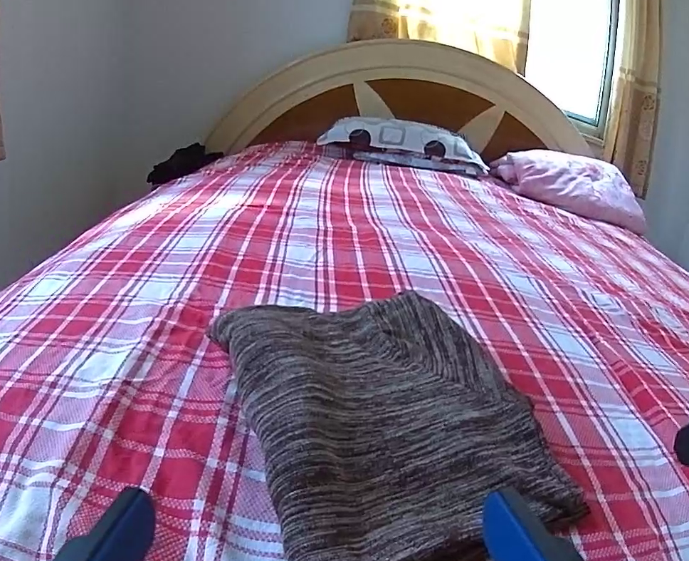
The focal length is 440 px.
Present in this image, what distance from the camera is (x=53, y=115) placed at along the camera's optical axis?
1.345 metres

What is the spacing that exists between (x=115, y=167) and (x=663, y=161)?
280.6cm

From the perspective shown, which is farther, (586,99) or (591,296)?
(586,99)

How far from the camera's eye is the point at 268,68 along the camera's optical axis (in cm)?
182.8

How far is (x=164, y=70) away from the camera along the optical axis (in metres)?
1.814

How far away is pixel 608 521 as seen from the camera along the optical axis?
240 millimetres

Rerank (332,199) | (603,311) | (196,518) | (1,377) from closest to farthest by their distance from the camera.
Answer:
(196,518), (1,377), (603,311), (332,199)

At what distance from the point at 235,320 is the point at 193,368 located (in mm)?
60

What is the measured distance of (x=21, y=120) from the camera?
1.173 m

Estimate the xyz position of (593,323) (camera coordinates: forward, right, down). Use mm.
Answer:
(562, 365, 46)

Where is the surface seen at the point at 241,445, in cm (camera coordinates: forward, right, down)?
(27.9, -7.1, 11.2)

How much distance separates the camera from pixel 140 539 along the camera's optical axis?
8.5 centimetres

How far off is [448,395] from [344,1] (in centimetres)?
195.8

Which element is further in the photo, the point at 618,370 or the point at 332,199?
the point at 332,199

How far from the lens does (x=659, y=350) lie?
521 millimetres

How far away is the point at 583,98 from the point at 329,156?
138.2cm

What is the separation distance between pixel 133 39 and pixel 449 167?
160.9cm

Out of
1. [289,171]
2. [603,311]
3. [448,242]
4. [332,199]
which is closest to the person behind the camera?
[603,311]

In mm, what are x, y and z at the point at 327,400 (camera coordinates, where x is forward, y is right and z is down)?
(276, -11, 78)

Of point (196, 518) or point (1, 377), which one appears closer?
point (196, 518)

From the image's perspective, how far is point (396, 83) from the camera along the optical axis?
70.17 inches

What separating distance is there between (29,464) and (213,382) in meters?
0.163

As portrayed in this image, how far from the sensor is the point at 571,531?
0.763ft
